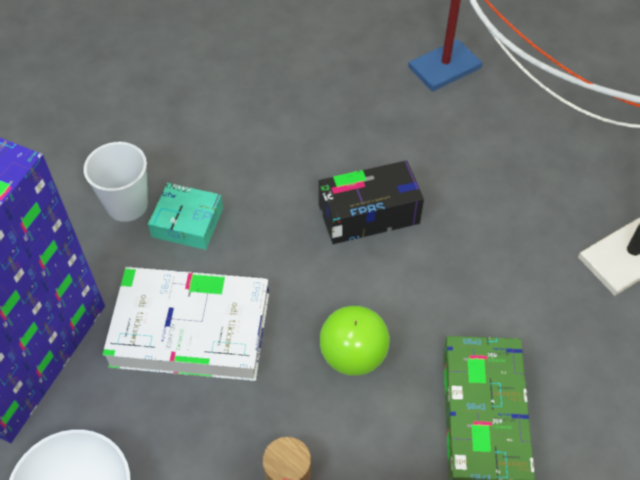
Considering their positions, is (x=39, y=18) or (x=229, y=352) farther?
(x=39, y=18)

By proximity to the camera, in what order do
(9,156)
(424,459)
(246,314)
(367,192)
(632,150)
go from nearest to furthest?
(9,156)
(424,459)
(246,314)
(367,192)
(632,150)

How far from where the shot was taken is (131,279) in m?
1.08

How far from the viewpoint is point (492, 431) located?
3.155 ft

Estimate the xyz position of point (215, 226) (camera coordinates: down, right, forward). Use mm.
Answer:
(-18, -139, 1160)

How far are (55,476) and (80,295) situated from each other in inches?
8.06

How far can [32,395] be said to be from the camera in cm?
99.9

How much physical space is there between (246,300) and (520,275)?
1.156 ft

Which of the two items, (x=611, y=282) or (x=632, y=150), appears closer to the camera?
(x=611, y=282)

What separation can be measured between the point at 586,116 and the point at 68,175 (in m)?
0.74

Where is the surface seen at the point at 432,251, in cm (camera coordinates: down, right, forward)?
(1.5, 14.7, 114.0)

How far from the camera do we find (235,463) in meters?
0.98

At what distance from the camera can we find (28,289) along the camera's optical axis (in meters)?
0.91

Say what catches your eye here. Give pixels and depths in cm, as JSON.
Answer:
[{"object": "box", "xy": [370, 202], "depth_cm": 111.4}, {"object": "cup", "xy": [119, 173], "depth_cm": 117.0}]

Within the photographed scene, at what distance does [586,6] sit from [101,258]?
85.9cm

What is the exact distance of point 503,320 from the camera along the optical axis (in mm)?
1083

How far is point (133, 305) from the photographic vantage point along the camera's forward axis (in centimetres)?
105.6

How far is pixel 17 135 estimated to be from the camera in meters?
1.25
